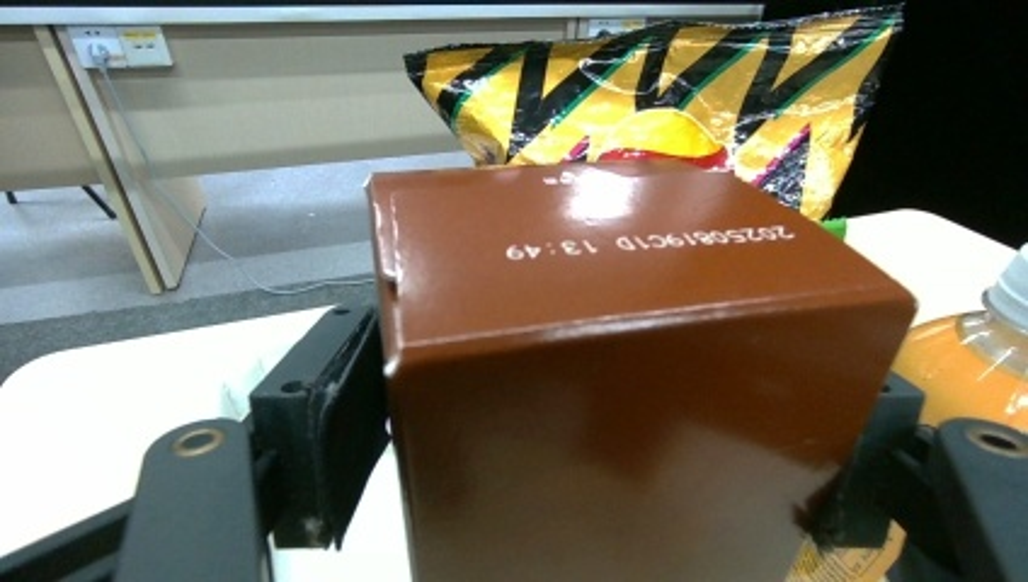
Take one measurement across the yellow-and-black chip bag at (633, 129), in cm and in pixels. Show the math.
Actual span ≈ 15.4 cm
Edge pixels: (462, 143), (868, 110)
Apparent span = √((868 − 462)² + (143 − 110)²) = 407 px
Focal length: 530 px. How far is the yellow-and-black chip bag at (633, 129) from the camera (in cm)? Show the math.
Depth = focal length × actual span ÷ apparent span = 530 × 15.4 ÷ 407 = 20.1 cm
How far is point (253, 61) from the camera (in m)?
1.246
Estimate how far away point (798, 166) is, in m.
0.196
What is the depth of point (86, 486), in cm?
26.1
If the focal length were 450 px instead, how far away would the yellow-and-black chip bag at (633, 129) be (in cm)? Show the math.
Depth = focal length × actual span ÷ apparent span = 450 × 15.4 ÷ 407 = 17.0 cm
